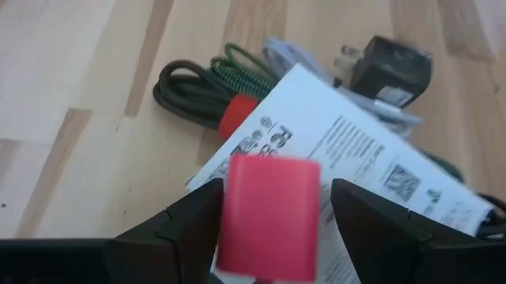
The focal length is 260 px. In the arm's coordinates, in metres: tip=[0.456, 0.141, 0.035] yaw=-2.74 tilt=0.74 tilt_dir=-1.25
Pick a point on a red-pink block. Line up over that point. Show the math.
Red-pink block: pixel (269, 209)
Spot straight below the gripper: (279, 187)
Offset right in the image ≈ -0.006 m
Offset up in the image ≈ -0.012 m
Image right, in the arm's axes = (cos(yaw), sin(yaw)) = (cos(-2.74), sin(-2.74)) = (-0.920, -0.391)
Image up, in the arm's axes = (-sin(yaw), cos(yaw)) = (0.391, -0.920)
Move = offset right × image right + offset up × image up = -0.006 × (-0.920, -0.391) + (-0.012) × (0.391, -0.920) = (0.001, 0.013) m
New position = tip + move = (0.456, 0.141) + (0.001, 0.013) = (0.457, 0.154) m
Distance to move = √(0.001² + 0.013²) = 0.013 m
Lined up already (within 0.02 m)? 0.013 < 0.02, so yes
